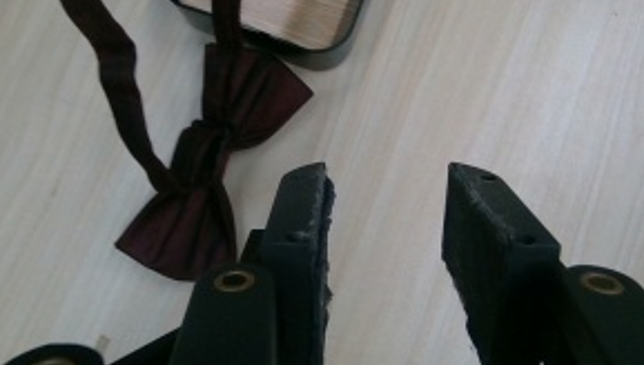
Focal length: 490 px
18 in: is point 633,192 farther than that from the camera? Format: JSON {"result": false}
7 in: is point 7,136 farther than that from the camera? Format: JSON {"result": true}
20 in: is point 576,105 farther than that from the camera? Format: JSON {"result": false}
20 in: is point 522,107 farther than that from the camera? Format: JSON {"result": false}
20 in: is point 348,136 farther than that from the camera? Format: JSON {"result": false}
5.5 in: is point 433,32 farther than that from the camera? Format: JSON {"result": true}
